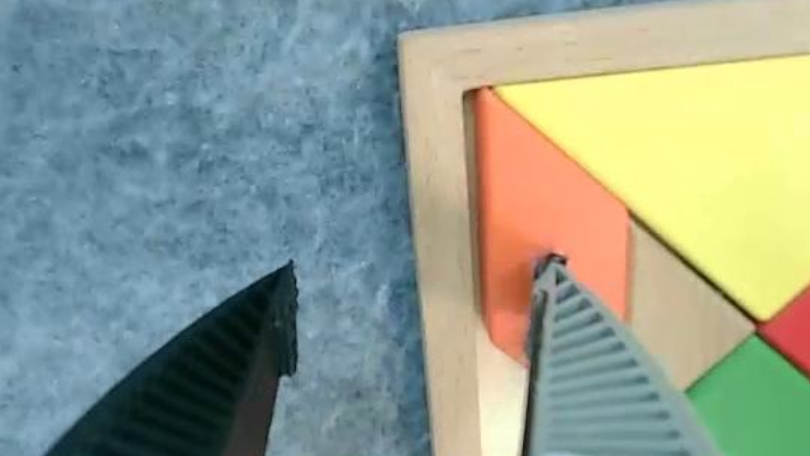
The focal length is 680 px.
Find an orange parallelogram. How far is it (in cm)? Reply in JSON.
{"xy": [541, 203], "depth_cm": 11.8}
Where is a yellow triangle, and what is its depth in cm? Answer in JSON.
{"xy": [705, 148], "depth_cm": 11.4}
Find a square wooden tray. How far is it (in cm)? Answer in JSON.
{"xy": [475, 384], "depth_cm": 13.1}
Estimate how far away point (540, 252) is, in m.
0.121
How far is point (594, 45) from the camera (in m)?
0.110
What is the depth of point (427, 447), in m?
0.146
